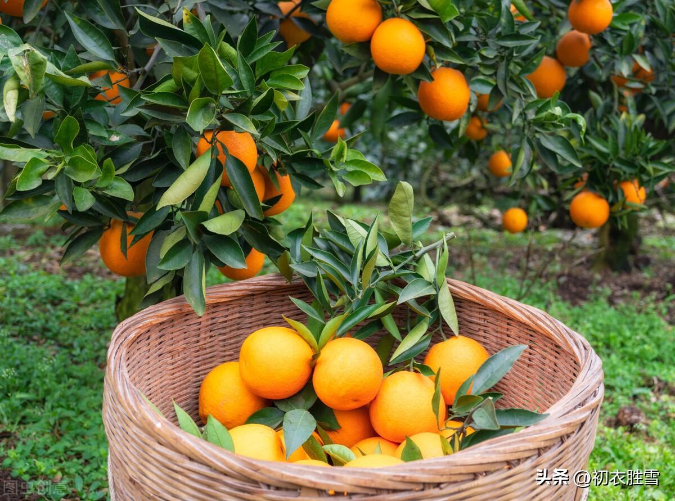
The orange at (x=405, y=406) is approximately 0.078m in width.
To grasp the tree trunk at (x=617, y=245), the gripper must open about 0.105m.
The green leaf at (x=402, y=212) is roughly 0.029m across.
Judging from the image, the green leaf at (x=402, y=212) is about 0.078m long.
Relative to the camera, the green leaf at (x=402, y=212) sits at a depth of 1.189m.
